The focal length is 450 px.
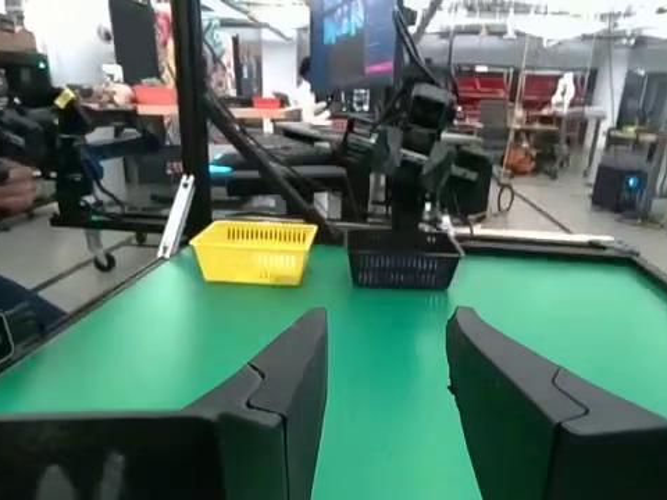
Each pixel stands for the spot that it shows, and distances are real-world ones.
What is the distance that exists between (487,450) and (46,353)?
21.62 inches

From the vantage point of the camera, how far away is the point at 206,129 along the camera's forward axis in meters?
0.738

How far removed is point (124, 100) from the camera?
291.2 centimetres

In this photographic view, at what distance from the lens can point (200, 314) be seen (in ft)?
1.943

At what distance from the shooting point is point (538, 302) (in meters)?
0.650

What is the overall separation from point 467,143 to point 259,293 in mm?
355

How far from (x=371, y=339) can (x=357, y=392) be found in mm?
104

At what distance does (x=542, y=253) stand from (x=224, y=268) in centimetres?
57.5

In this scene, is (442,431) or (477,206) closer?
(442,431)

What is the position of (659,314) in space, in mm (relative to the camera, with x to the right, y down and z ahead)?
(464, 92, 617)

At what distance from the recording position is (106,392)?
1.441ft

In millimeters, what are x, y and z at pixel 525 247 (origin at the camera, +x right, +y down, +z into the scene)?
(365, -4, 839)

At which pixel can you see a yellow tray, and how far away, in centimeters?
(254,253), 66.0 centimeters

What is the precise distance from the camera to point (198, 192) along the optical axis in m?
0.766

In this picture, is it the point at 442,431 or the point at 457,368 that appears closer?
the point at 457,368

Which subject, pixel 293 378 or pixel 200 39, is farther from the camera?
pixel 200 39

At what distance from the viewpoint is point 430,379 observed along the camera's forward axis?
0.472m

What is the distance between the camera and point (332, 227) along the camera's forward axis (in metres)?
0.853
